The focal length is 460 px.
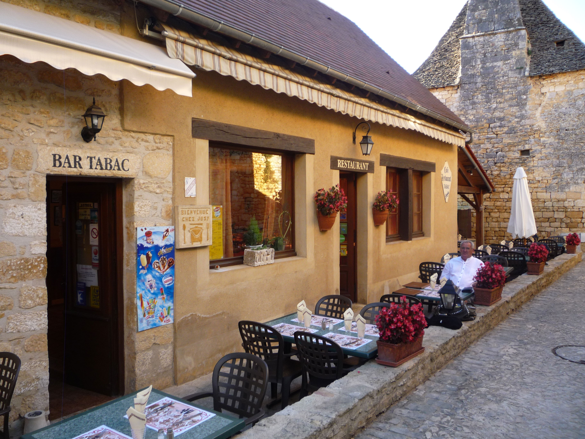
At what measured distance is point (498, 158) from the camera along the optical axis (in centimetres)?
1719

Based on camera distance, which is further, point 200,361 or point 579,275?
point 579,275

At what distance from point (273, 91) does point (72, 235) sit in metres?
2.84

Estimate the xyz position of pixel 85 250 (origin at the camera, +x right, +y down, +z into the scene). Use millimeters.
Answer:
(-2099, 314, 4703)

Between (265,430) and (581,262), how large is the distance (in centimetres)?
1388

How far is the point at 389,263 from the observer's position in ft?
28.3

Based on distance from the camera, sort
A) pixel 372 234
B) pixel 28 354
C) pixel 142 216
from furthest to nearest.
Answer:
pixel 372 234 → pixel 142 216 → pixel 28 354

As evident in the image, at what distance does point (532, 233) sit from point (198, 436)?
12099 mm

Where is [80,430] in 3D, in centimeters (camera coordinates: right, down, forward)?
(-115, 114, 252)

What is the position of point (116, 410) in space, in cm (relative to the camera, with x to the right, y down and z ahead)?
(-105, 114, 277)

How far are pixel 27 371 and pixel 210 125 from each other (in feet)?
9.26

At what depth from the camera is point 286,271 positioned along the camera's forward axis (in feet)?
19.8

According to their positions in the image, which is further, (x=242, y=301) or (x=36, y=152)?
(x=242, y=301)

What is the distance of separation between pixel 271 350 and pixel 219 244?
5.88 ft

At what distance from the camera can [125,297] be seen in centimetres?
433

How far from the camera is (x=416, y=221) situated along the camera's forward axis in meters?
10.1

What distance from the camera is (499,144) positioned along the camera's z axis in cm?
1711

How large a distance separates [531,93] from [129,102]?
1603 centimetres

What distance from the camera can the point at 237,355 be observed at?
3.17m

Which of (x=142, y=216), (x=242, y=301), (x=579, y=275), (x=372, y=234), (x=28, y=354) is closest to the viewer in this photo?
(x=28, y=354)

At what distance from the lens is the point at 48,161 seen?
3.58 metres

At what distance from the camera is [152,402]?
2.89 m
